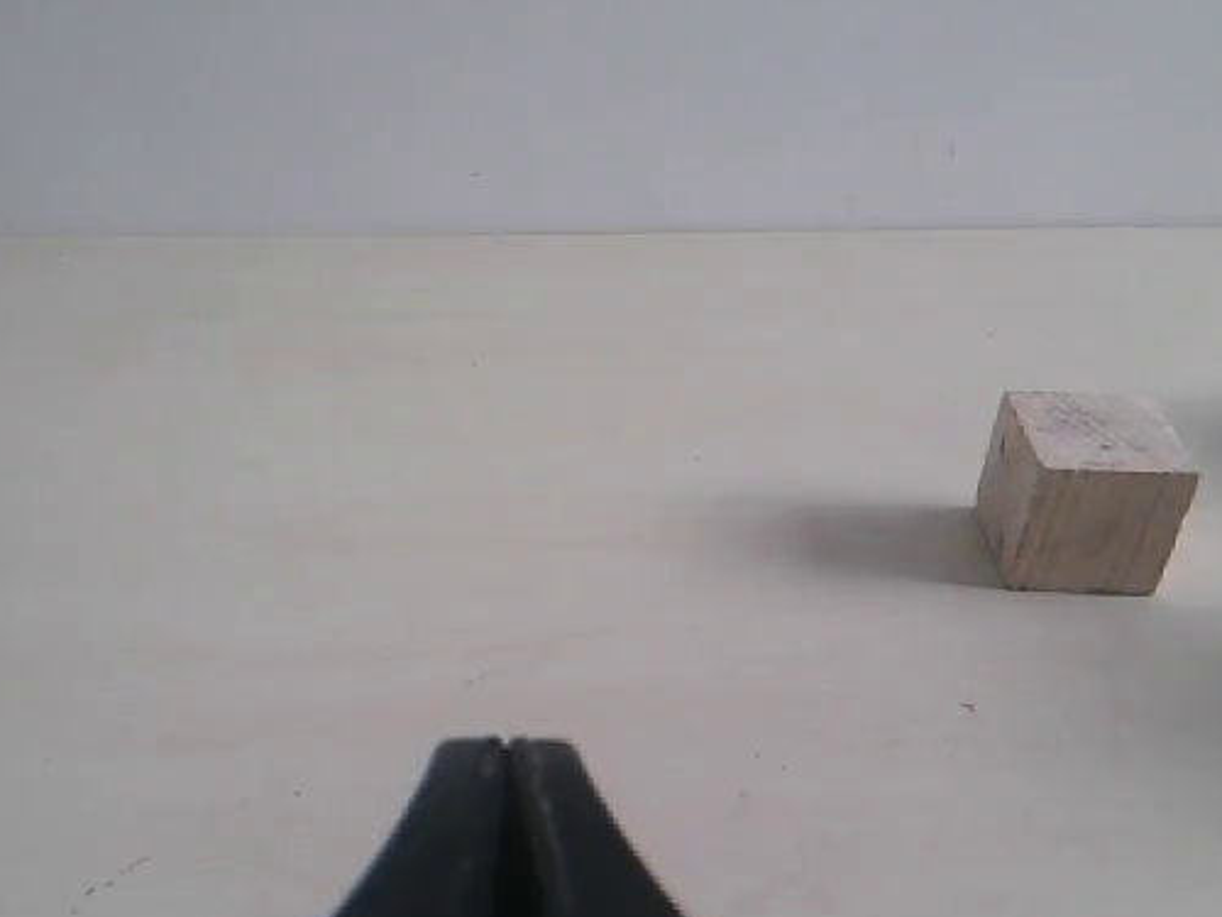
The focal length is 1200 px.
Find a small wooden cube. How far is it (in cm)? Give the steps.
Position in the image: (1086, 490)
Edge pixels: (978, 488), (1191, 497)
Apparent span = √((1191 − 978)² + (497 − 488)²) = 213 px
Physical span ≈ 6.9 cm
Distance = focal length × physical span / apparent span = 1200 × 6.9 / 213 = 38.9 cm
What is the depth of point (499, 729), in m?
0.36
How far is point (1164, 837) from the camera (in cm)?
32.8
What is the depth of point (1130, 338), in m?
0.56
